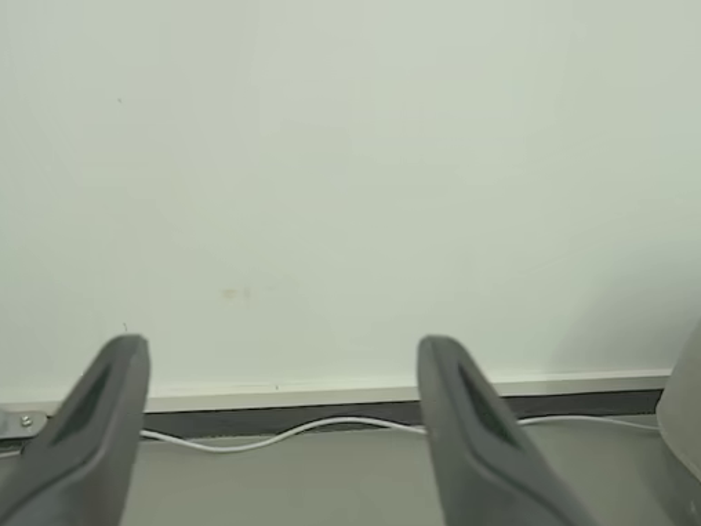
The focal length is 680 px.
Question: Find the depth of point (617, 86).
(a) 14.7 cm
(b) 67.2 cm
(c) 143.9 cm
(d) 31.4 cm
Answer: b

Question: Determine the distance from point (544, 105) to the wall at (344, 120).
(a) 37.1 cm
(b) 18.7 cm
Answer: b

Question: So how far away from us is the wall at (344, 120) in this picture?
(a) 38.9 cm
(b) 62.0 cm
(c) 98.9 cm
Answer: b

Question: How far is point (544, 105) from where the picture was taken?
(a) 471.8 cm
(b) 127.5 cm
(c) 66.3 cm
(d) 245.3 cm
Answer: c

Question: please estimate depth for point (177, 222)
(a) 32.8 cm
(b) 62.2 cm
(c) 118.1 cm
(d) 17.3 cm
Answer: b

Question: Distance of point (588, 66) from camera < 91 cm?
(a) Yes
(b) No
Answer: a

